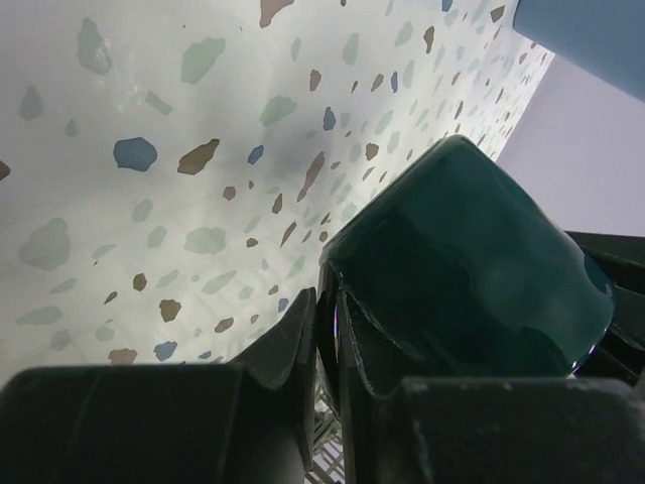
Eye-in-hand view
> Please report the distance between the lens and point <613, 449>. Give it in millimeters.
Point <613, 449> sits about 30 mm away.
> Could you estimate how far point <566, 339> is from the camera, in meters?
It's 0.123 m away.
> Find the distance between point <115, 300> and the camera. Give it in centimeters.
Looks like 16.2 cm.
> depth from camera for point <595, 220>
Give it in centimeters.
About 58.3 cm.
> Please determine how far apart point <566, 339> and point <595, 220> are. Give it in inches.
The distance is about 22.2 in.
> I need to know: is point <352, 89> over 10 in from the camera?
no
